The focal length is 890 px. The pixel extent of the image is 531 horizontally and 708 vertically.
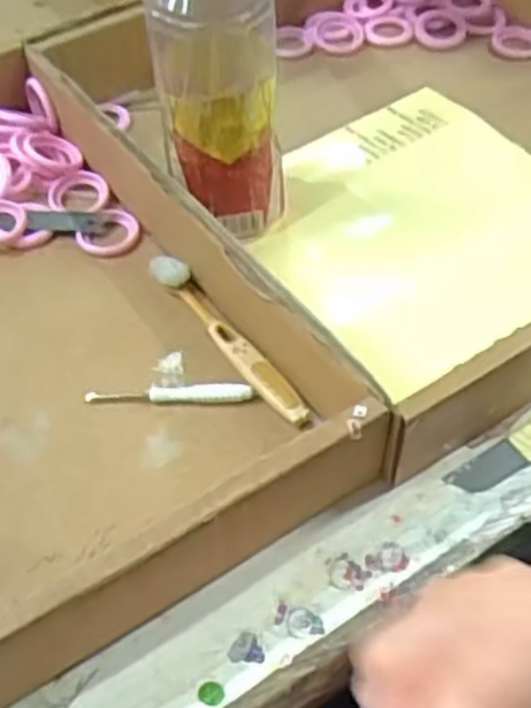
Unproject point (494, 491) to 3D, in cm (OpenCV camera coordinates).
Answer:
(11.2, 6.7, 42.9)

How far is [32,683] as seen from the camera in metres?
0.36

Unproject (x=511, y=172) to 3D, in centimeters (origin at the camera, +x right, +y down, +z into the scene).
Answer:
(15.3, -11.2, 56.2)

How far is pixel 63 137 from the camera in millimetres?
586

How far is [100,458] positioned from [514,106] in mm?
382

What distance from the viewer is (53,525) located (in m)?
0.41

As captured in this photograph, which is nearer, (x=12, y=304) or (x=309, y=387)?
(x=309, y=387)

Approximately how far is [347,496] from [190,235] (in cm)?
17.0

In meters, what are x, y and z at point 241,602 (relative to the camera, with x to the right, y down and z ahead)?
(-0.011, 0.112, 0.391)

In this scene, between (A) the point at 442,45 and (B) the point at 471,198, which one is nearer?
(B) the point at 471,198

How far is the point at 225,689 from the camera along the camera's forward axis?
0.36 m

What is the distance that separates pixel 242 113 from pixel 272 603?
0.25 m

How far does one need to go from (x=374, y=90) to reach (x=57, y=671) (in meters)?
0.45

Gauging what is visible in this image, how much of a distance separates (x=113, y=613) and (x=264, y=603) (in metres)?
0.07

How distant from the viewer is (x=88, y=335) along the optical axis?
1.615 ft

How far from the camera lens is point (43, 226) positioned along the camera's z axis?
539 millimetres

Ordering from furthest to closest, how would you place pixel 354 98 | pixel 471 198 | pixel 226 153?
pixel 354 98, pixel 471 198, pixel 226 153

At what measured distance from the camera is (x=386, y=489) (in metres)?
0.43

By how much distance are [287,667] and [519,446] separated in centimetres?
16.4

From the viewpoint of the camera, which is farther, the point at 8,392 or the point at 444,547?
the point at 8,392

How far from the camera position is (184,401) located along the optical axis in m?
0.46

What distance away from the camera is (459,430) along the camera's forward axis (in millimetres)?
430

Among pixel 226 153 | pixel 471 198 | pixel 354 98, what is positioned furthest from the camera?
pixel 354 98
